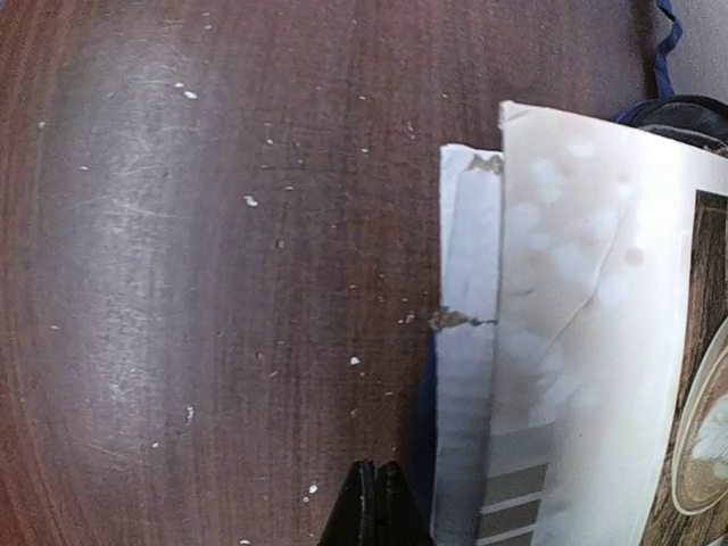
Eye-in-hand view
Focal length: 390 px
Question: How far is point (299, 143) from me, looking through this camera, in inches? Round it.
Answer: 6 inches

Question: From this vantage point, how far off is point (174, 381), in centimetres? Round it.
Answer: 13 centimetres

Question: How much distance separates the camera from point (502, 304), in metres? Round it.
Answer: 0.07 metres

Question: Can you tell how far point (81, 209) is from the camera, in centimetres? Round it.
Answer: 12 centimetres

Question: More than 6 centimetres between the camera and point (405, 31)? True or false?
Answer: true

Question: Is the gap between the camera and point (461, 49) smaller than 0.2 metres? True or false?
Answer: true

